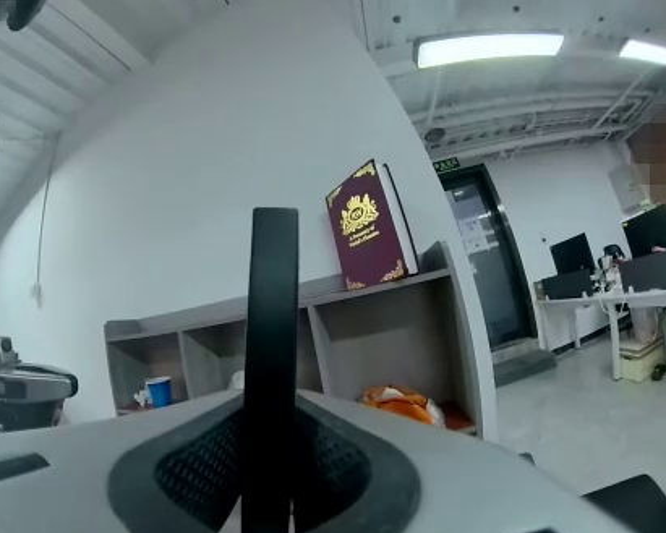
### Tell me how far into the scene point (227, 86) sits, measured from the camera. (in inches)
About 29.6in.

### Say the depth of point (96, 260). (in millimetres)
Roughly 713mm.

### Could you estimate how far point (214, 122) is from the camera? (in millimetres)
724mm, roughly.

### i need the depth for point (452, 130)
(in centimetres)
That's 269.1cm.

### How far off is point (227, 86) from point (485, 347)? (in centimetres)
Around 114.3cm.

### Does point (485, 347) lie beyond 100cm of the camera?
nope

